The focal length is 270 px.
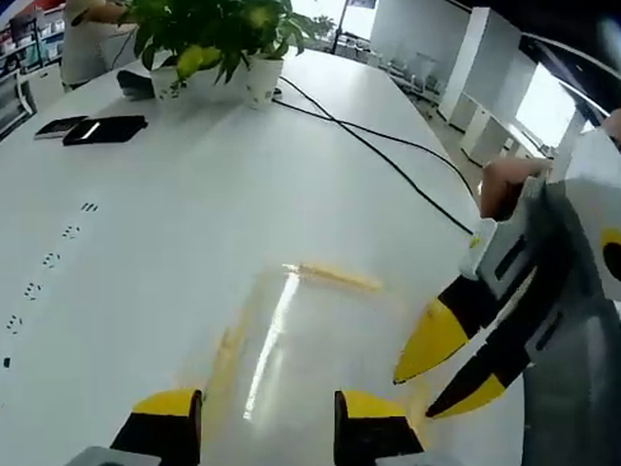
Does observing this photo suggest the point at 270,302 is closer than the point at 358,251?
Yes

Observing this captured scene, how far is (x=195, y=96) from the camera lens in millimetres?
478

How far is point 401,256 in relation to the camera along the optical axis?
31.1 centimetres

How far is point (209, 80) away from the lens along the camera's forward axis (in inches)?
17.28

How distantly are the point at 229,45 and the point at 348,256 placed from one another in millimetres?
406

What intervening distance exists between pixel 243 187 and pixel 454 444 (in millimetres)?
373

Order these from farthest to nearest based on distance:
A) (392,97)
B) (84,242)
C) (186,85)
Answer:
1. (392,97)
2. (186,85)
3. (84,242)

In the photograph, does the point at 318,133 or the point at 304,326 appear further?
the point at 318,133

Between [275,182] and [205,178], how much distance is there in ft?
0.298

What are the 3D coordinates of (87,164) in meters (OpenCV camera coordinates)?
(-0.335, -0.121, 0.301)

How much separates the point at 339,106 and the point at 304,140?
0.861 feet

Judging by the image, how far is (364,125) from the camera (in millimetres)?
573

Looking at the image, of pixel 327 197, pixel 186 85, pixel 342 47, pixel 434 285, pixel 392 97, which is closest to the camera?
pixel 434 285

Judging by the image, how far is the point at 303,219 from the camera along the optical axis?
0.311 meters

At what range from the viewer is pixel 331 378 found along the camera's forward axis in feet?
0.637

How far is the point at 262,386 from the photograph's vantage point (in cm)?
17.7

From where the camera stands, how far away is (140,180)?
11.73 inches

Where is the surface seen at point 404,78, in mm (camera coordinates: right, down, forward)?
(1325, -2103, 3055)

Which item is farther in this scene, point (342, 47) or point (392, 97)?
point (342, 47)

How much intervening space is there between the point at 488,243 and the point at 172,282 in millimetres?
239

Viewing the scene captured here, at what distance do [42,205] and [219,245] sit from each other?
0.280 meters

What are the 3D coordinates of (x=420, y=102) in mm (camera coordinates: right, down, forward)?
(1768, -2057, 3608)

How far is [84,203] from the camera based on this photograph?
251 millimetres
